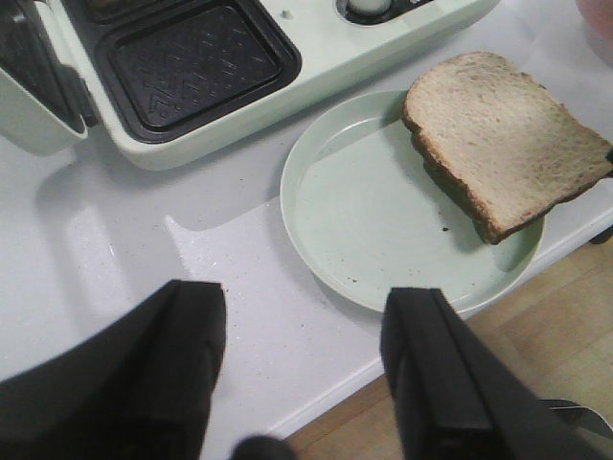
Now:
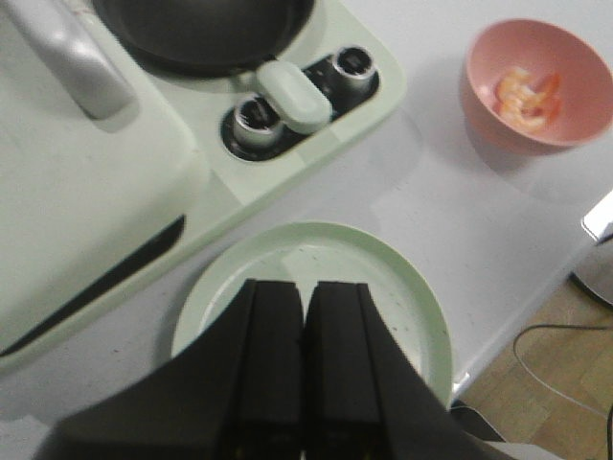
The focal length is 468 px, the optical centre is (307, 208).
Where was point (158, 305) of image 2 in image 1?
[273, 152]
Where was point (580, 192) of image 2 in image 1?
out of view
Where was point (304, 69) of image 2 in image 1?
out of view
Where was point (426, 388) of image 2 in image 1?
on the gripper
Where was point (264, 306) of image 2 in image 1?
on the gripper
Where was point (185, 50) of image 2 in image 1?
out of view
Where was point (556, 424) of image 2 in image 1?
out of view
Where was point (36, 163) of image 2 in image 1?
out of view
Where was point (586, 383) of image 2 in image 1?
out of view
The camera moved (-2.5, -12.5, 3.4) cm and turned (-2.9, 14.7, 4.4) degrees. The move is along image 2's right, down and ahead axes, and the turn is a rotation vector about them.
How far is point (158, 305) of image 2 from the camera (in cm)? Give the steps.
Match in image 1: (273, 152)
Lens distortion: small
Corrected for the turn = (273, 152) rotated by (2.9, -14.7, -4.4) degrees = (141, 132)
Shift in y = 132 − 305 = -173 px
Pixels from centre = 132 − 208 = -76 px
Depth = (focal length × move down − pixels from centre × move ahead) ÷ shift = (468 × (-12.5) − (-76) × 3.4) ÷ (-173) = (-5850 − (-258.4)) ÷ (-173) = -5591.6 ÷ (-173) = 32.3 cm
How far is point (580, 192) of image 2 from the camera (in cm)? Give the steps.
Match in image 1: out of view, so can't triangulate
Estimated depth ≈ 41.9 cm
